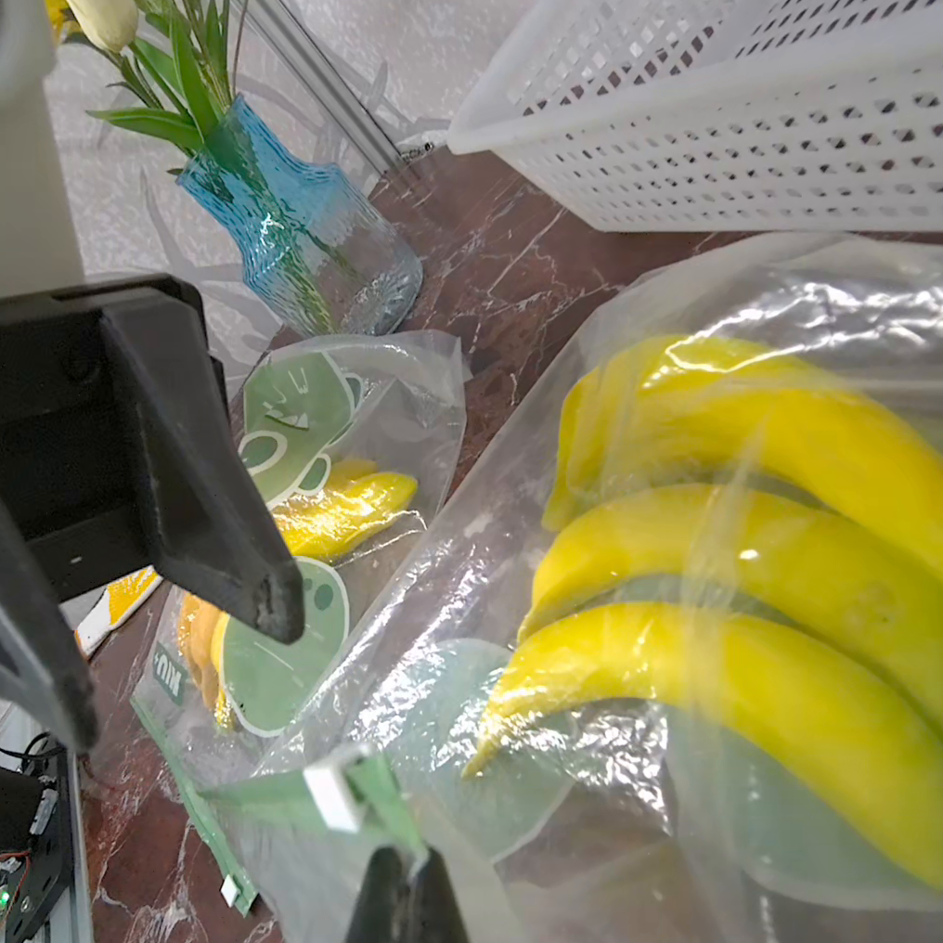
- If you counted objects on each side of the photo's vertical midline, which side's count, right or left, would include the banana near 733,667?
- right
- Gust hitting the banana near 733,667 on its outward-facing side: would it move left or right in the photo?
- left
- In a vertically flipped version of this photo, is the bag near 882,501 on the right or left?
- right
